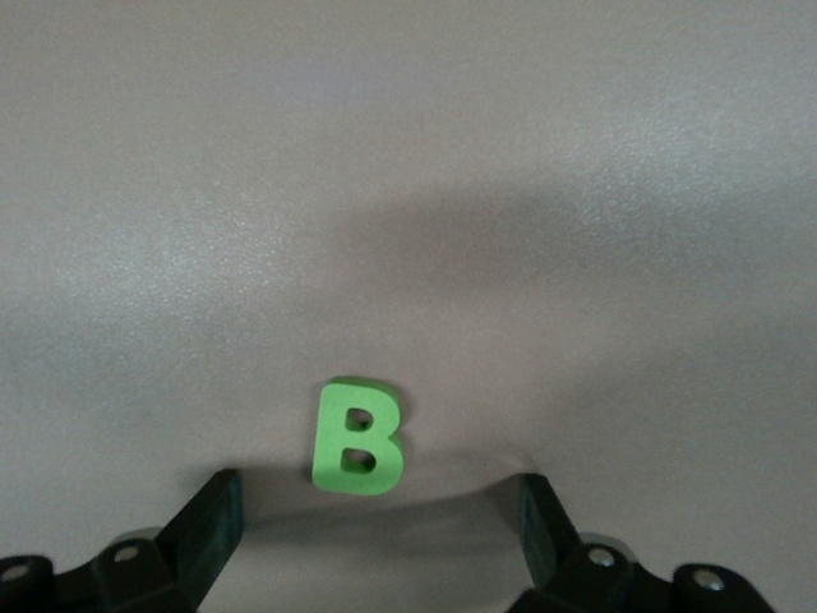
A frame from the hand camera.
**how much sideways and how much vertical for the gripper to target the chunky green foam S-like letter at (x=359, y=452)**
Left by 5 mm and up by 25 mm

